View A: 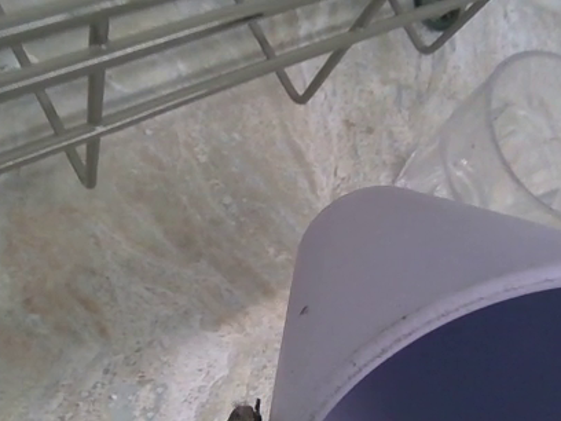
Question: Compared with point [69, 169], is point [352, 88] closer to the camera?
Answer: no

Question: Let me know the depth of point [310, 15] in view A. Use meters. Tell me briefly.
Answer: Close to 0.333 metres.

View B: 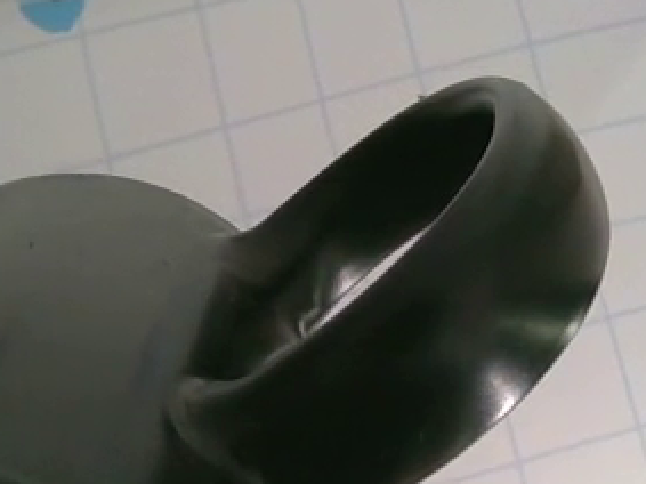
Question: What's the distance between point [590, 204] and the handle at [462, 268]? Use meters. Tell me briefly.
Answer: ~0.016 metres

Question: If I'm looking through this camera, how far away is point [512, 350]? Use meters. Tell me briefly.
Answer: Looks like 0.074 metres.

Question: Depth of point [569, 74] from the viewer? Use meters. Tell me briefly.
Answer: 0.694 metres, roughly.

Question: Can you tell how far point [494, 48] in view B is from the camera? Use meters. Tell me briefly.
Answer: Estimated at 0.691 metres.

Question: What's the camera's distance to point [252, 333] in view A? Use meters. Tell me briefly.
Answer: That's 0.257 metres.

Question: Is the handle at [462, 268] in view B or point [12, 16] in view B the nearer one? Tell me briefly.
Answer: The handle at [462, 268] in view B.

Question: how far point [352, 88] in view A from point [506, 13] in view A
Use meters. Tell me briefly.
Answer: 0.152 metres or so.

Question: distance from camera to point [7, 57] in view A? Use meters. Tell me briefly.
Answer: Its depth is about 0.261 metres.

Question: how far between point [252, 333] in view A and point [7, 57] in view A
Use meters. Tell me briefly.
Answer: Roughly 0.179 metres in a straight line.

